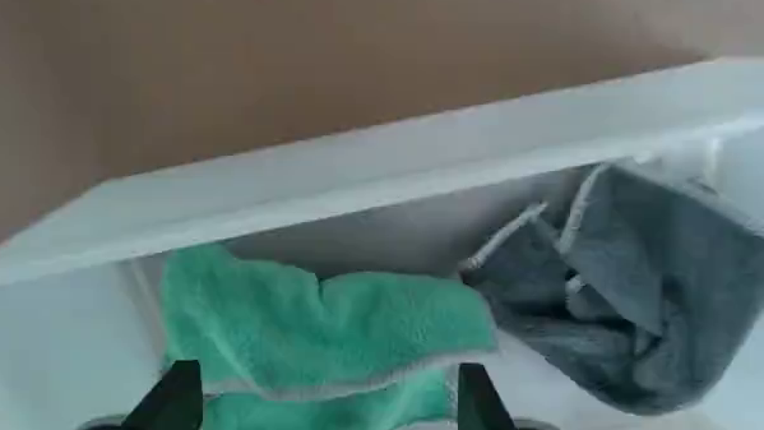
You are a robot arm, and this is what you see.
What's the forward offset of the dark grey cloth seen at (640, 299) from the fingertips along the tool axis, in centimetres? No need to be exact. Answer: 8
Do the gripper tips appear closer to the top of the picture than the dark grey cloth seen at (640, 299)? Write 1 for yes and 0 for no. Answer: 0
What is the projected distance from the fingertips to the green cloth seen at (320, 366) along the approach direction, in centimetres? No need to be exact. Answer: 4
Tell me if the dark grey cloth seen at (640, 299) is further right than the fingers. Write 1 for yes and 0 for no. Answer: 1
